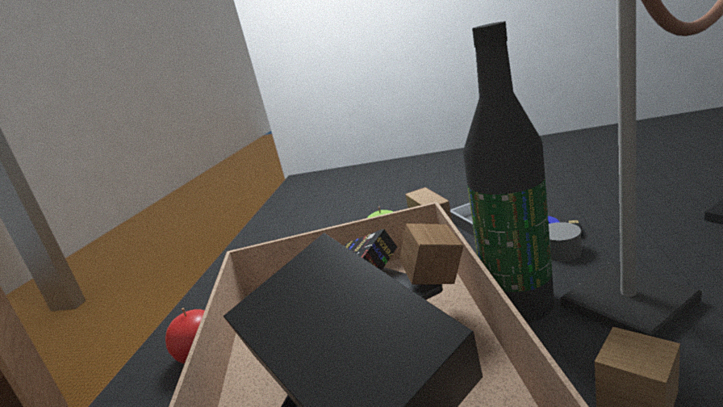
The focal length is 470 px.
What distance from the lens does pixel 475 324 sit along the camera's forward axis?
20.14 inches

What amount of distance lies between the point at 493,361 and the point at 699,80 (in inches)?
35.04

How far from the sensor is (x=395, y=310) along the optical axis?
0.372 m

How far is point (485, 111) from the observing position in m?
0.442

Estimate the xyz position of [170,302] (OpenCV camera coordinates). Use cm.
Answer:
(-85.2, 44.1, 210.7)

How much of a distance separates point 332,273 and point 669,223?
0.478m

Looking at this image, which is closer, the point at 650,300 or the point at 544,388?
the point at 544,388

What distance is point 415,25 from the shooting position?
1.033 metres

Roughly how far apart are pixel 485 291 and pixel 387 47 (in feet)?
2.386

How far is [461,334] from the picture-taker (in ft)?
1.118

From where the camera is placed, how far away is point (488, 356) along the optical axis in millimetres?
462

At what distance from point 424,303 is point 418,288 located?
0.438 feet

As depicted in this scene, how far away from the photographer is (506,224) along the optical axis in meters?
0.460

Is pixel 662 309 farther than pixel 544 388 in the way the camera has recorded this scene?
Yes

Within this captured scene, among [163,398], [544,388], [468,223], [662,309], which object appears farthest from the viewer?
[468,223]

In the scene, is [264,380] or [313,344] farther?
[264,380]

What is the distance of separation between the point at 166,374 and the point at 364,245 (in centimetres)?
27.5

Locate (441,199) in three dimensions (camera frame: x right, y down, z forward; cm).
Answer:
(11.9, -0.7, 69.9)

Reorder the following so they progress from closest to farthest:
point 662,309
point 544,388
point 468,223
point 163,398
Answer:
point 544,388 → point 662,309 → point 163,398 → point 468,223

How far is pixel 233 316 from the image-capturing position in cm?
41.3

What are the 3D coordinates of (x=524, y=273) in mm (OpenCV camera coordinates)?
(165, 71, 478)

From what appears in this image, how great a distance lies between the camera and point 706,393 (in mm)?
377

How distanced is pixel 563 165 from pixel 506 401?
1.938ft
